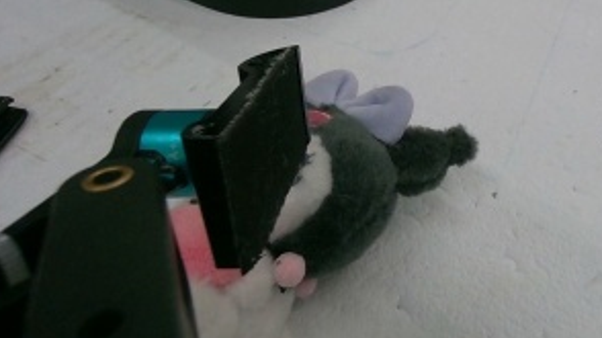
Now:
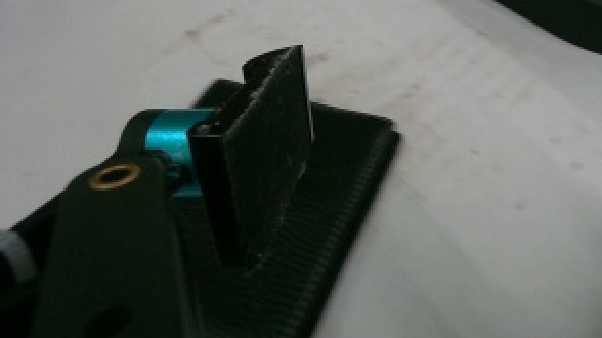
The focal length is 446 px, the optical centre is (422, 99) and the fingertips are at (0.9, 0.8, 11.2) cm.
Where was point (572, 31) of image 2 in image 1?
[228, 3]
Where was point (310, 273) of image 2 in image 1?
out of view
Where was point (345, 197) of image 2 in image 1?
out of view
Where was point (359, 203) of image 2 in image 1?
out of view
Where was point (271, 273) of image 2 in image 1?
out of view
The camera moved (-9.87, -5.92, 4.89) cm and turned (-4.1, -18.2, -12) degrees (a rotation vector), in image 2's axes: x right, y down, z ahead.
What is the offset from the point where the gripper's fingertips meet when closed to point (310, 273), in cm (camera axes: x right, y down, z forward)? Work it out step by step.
Match in image 1: out of view, so can't triangulate
Estimated depth: about 15.6 cm
Right of the camera = (x - centre x) * depth / focal length = (310 - 422) * 15.6 / 446 = -3.9 cm
Down from the camera = (y - centre y) * depth / focal length = (273 - 99) * 15.6 / 446 = 6.1 cm
Offset = (right, down, depth) - fingertips = (-3.9, 6.1, 15.6) - (0.9, 0.8, 11.2) = (-4.8, 5.3, 4.4) cm
Is that point where the fingertips would close? no
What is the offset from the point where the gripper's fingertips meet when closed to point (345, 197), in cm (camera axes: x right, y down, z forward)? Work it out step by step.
Match in image 1: out of view, so can't triangulate
Estimated depth: about 17.5 cm
Right of the camera = (x - centre x) * depth / focal length = (345 - 422) * 17.5 / 446 = -3.0 cm
Down from the camera = (y - centre y) * depth / focal length = (197 - 99) * 17.5 / 446 = 3.8 cm
Offset = (right, down, depth) - fingertips = (-3.0, 3.8, 17.5) - (0.9, 0.8, 11.2) = (-3.9, 3.0, 6.3) cm
Is that point where the fingertips would close? no
